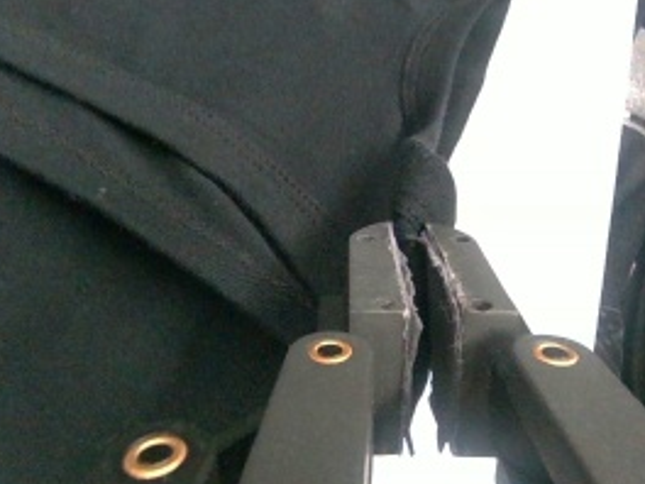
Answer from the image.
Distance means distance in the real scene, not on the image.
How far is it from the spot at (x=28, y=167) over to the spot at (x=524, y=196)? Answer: approx. 15.3 centimetres
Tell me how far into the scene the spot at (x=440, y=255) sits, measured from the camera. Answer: approx. 10.4 centimetres
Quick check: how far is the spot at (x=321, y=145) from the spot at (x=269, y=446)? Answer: approx. 12.4 centimetres
